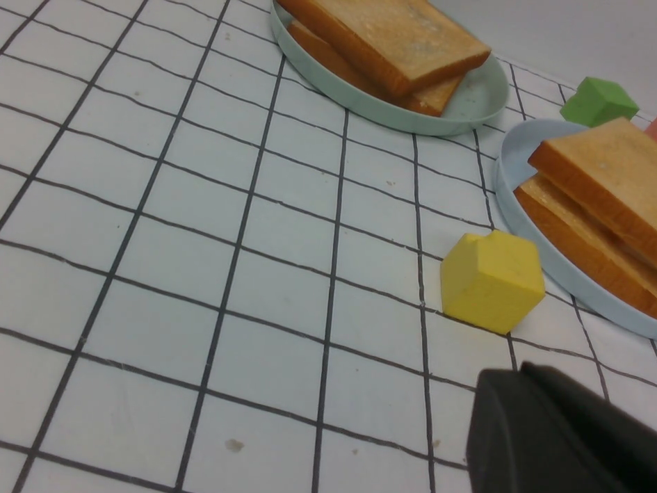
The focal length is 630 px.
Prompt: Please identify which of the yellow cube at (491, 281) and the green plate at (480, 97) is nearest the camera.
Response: The yellow cube

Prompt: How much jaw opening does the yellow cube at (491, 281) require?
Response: 2.0 inches

